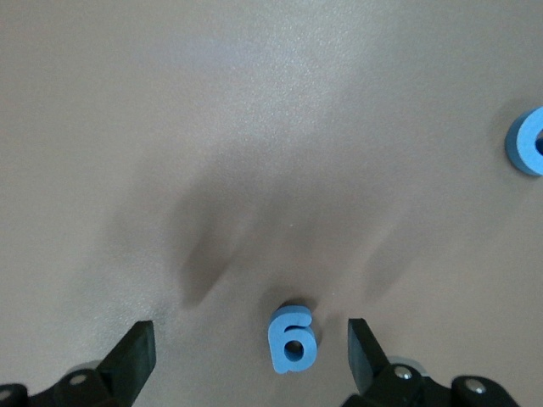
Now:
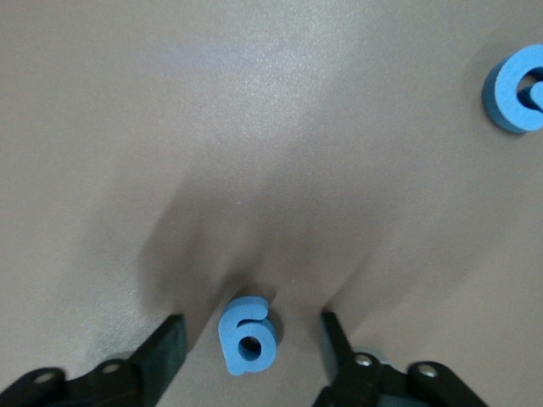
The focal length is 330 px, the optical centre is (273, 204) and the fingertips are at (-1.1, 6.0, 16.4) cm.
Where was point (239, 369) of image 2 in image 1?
[283, 368]
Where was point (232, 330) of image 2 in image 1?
[280, 334]
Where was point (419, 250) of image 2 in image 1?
[444, 271]
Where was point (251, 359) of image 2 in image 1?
[294, 360]
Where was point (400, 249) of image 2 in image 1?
[428, 269]
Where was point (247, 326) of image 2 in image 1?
[293, 332]
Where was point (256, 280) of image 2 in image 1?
[300, 291]
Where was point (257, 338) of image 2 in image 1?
[301, 342]
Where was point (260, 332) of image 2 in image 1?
[304, 337]
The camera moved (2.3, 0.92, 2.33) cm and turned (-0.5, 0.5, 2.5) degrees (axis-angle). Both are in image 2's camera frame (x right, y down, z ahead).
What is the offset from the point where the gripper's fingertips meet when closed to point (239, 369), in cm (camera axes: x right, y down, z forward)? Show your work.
Same point in image 1: (283, 368)
Lens distortion: small
Without the rotation = (283, 368) rotated by (0.5, -0.5, -2.5) degrees = (287, 364)
Disparity in x = 287 - 239 = 48 px
Pixels from centre = 287 - 273 = 14 px
Depth = (focal length * move right - pixels from centre * move ahead) / disparity = (330 * 2.3 - 14 * 2.33) / 48 = (759 - 32.62) / 48 = 726.38 / 48 = 15.1 cm
Right of the camera = (x - centre x) * depth / focal length = (239 - 273) * 15.1 / 330 = -1.6 cm
Down from the camera = (y - centre y) * depth / focal length = (369 - 204) * 15.1 / 330 = 7.5 cm
Offset = (right, down, depth) - fingertips = (-1.6, 7.5, 15.1) - (-1.1, 6.0, 16.4) = (-0.5, 1.5, -1.3) cm
Is that point where the fingertips would close? maybe
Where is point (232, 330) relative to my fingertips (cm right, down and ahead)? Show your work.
Same point in image 1: (280, 334)
Lens distortion: small
Without the rotation = (280, 334) rotated by (0.5, -0.5, -2.5) degrees = (283, 330)
Disparity in x = 283 - 232 = 51 px
Pixels from centre = 283 - 273 = 10 px
Depth = (focal length * move right - pixels from centre * move ahead) / disparity = (330 * 2.3 - 10 * 2.33) / 51 = (759 - 23.3) / 51 = 735.7 / 51 = 14.4 cm
Right of the camera = (x - centre x) * depth / focal length = (232 - 273) * 14.4 / 330 = -1.8 cm
Down from the camera = (y - centre y) * depth / focal length = (330 - 204) * 14.4 / 330 = 5.5 cm
Offset = (right, down, depth) - fingertips = (-1.8, 5.5, 14.4) - (-1.1, 6.0, 16.4) = (-0.7, -0.5, -2.0) cm
Is that point where the fingertips would close? yes
